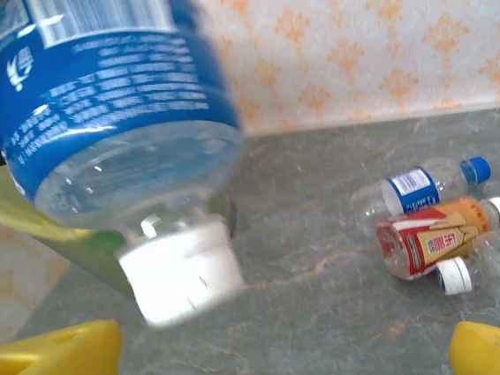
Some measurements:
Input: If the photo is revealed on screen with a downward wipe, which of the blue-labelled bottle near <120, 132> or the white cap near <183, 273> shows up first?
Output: the blue-labelled bottle
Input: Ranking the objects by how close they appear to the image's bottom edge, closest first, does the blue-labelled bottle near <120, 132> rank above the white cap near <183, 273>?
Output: no
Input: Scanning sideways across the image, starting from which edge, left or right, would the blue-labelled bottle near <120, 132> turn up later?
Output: right
